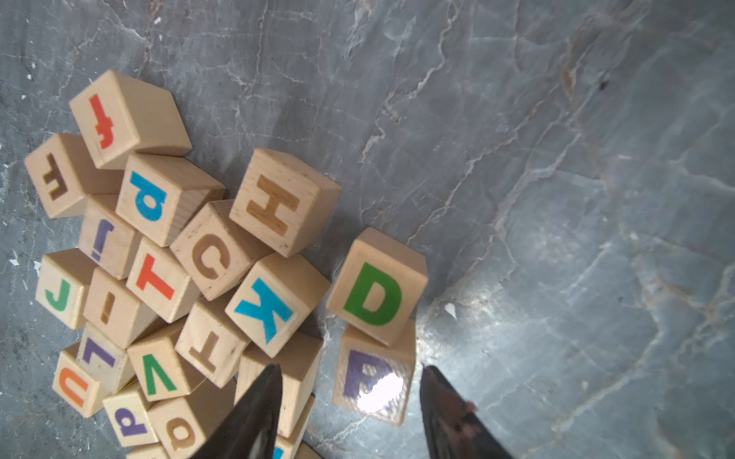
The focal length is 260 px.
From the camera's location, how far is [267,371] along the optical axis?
8.0 centimetres

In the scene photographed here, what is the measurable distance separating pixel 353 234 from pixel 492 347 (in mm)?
79

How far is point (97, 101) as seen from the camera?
0.362 feet

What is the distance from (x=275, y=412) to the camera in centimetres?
7.0

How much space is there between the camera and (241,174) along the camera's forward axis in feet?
0.433

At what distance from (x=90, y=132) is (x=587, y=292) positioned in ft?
0.727

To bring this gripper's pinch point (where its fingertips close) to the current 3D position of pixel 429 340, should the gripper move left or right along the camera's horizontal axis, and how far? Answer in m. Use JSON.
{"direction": "right", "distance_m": 0.034}

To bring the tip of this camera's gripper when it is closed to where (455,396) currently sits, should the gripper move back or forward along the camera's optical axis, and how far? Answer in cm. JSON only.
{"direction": "back", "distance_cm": 1.9}

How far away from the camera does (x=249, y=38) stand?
12.0cm

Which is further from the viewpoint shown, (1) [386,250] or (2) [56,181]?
(2) [56,181]

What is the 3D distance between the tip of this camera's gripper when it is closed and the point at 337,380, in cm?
1.3

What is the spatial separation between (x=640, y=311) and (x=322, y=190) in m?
0.132

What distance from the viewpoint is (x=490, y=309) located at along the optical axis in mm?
114

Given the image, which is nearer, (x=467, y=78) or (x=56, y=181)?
(x=467, y=78)

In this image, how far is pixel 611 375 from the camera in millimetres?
107

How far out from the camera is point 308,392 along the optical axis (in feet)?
0.423

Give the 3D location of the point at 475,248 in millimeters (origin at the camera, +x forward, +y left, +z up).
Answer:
(111, -52, -8)

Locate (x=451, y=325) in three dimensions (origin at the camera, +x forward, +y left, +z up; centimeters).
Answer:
(11.9, -4.5, -4.2)

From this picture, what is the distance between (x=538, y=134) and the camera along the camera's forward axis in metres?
0.100

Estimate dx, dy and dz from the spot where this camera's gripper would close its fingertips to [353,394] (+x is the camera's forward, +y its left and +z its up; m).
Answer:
(0.007, 0.001, -0.011)

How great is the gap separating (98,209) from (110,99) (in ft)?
0.157

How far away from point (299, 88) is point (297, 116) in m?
0.011

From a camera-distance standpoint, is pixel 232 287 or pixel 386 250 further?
pixel 232 287

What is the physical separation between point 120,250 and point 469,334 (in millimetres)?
168

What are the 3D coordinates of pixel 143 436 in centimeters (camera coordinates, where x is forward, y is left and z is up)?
(13.8, 11.4, -10.4)
